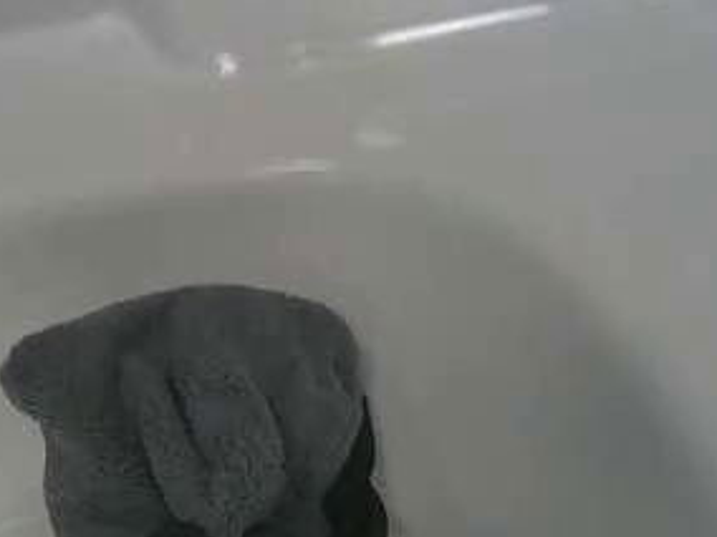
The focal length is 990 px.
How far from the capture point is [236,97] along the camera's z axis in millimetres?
295

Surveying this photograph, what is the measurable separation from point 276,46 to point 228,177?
0.054 m

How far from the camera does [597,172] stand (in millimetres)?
266

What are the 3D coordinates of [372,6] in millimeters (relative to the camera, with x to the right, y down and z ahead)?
(3, -79, 309)

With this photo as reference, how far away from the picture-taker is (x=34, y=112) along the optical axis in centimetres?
29.5

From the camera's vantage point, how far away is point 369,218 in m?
0.267

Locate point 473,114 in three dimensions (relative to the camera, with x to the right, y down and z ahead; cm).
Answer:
(3.0, -4.2, 28.4)

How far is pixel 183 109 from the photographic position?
29.2 cm

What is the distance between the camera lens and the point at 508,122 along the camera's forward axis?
0.921 ft

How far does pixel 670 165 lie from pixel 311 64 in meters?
0.104

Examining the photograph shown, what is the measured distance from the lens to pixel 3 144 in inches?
11.18

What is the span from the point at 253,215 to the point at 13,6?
0.119 m

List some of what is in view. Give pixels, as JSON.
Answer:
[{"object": "towel", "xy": [185, 407]}]

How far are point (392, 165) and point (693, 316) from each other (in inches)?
3.32

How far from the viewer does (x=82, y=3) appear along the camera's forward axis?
319 millimetres
